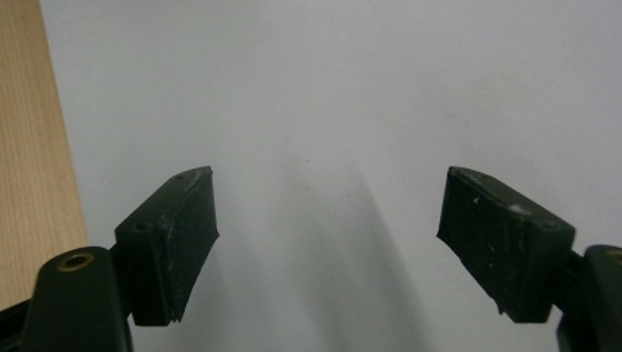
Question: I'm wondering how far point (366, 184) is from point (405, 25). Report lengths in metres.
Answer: about 0.098 meters

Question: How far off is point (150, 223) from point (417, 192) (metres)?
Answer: about 0.113 meters

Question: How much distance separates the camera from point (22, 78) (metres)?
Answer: about 0.179 meters

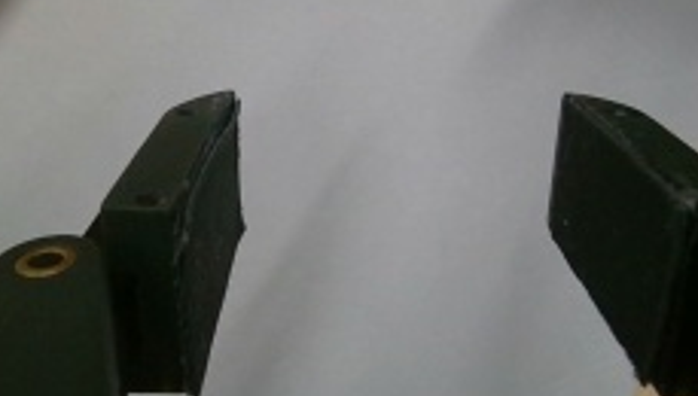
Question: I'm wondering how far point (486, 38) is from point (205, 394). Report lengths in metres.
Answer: about 0.123 meters

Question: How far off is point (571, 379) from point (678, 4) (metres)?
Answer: about 0.123 meters

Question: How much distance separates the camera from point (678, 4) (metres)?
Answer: about 0.207 meters

